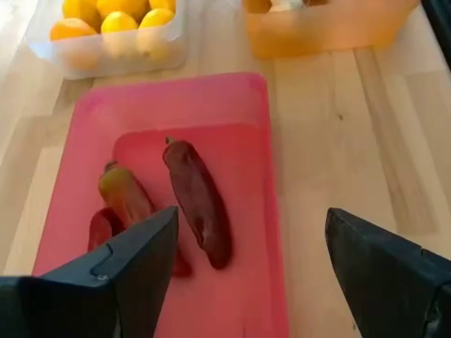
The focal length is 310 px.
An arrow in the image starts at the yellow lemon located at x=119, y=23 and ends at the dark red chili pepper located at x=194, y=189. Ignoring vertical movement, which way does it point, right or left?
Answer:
right
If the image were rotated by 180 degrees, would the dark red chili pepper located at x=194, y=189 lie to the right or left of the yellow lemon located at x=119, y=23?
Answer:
left
